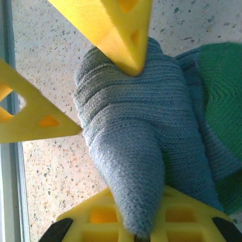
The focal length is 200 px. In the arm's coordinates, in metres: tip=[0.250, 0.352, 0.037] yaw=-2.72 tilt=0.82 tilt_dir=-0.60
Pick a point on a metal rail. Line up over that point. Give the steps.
Metal rail: pixel (4, 166)
Going straight down, the gripper lands at: (166, 189)
Gap right in the image: about -0.203 m
Gap up in the image: about 0.014 m
Image right, in the arm's axes = (cos(yaw), sin(yaw)) = (cos(-2.72), sin(-2.72)) = (-0.912, -0.409)
Image up, in the arm's axes = (-sin(yaw), cos(yaw)) = (0.409, -0.912)
Move = gap right * image right + gap up * image up = -0.203 * (-0.912, -0.409) + 0.014 * (0.409, -0.912) = (0.191, 0.070) m
Target = tip + move = (0.250, 0.352) + (0.191, 0.070) = (0.441, 0.422) m
Length of the move = sqrt(0.191^2 + 0.070^2) = 0.203 m
Lined up to begin with (within 0.02 m)? 0.203 >= 0.02, so no
